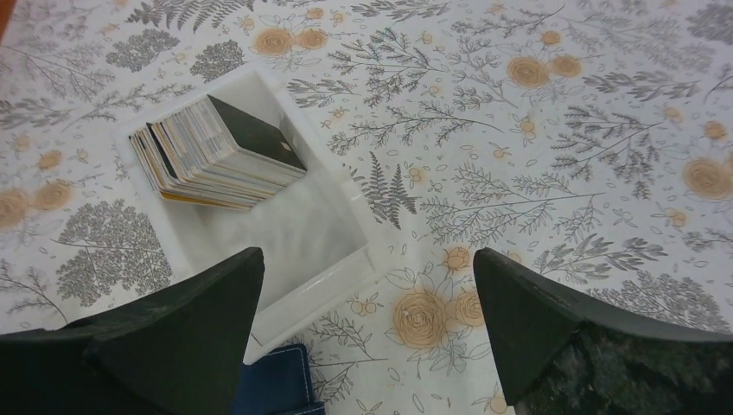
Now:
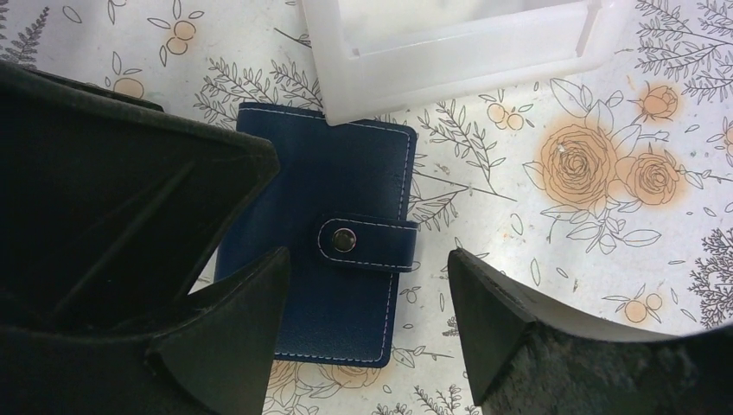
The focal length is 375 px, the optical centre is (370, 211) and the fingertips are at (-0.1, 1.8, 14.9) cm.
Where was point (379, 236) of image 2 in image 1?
out of view
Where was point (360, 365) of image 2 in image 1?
out of view
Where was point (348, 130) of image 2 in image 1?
[262, 362]
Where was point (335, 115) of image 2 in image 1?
[251, 357]
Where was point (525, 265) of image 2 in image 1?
[410, 401]
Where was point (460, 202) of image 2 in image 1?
[352, 374]
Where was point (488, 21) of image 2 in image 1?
[322, 274]
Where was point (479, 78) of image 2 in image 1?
[337, 297]
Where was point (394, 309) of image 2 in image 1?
out of view
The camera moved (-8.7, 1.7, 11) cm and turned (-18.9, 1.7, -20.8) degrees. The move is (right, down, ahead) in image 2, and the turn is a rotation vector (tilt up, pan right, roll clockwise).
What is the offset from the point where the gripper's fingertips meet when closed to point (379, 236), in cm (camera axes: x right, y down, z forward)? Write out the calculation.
In image 1: out of view, so can't triangulate
Estimated depth: about 15.1 cm
Right of the camera = (x - centre x) * depth / focal length = (379 - 370) * 15.1 / 375 = 0.4 cm
Down from the camera = (y - centre y) * depth / focal length = (236 - 211) * 15.1 / 375 = 1.0 cm
Offset = (right, down, depth) - fingertips = (0.4, 1.0, 15.1) - (-0.1, 1.8, 14.9) = (0.5, -0.8, 0.2) cm
Would closing now pinch that exact spot? maybe
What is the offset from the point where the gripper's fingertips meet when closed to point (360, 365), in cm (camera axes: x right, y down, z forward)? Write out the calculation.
In image 1: out of view, so can't triangulate
Estimated depth: about 15.3 cm
Right of the camera = (x - centre x) * depth / focal length = (360 - 370) * 15.3 / 375 = -0.4 cm
Down from the camera = (y - centre y) * depth / focal length = (365 - 211) * 15.3 / 375 = 6.3 cm
Offset = (right, down, depth) - fingertips = (-0.4, 6.3, 15.3) - (-0.1, 1.8, 14.9) = (-0.3, 4.5, 0.4) cm
Would closing now pinch that exact spot? no
